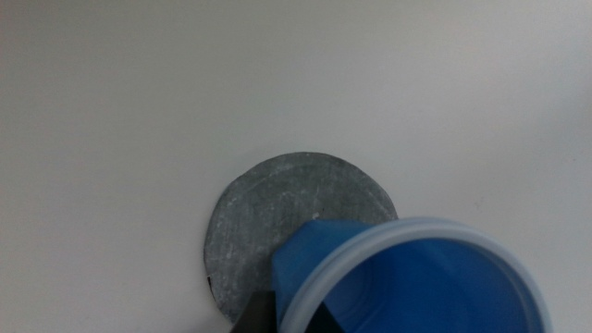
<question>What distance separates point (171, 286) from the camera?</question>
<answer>about 18.2 cm</answer>
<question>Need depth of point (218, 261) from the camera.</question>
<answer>about 17.8 cm</answer>
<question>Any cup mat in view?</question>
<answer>yes</answer>
